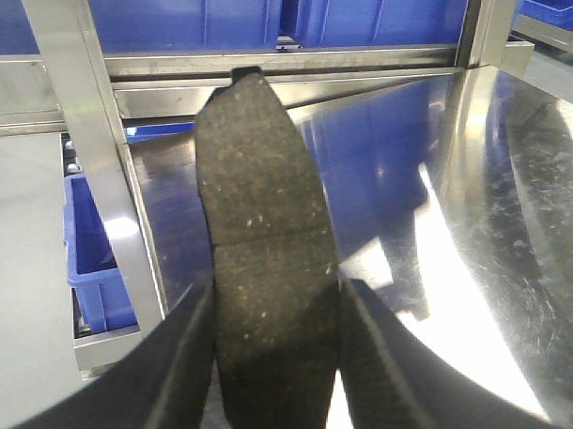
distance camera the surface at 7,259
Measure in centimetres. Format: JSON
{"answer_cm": 156.9}
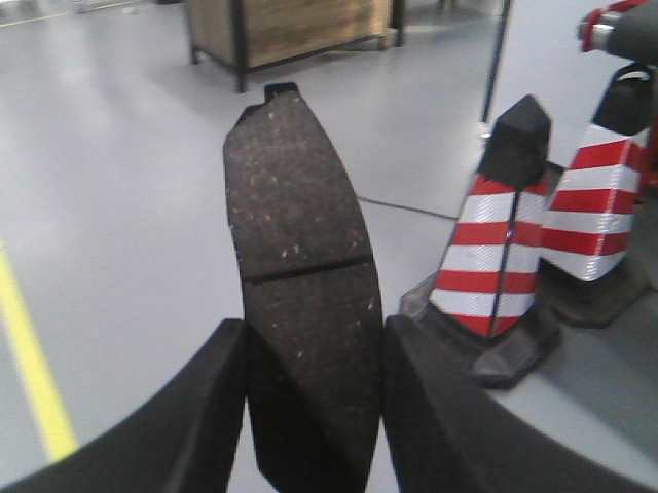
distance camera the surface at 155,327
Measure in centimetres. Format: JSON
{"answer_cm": 144.7}
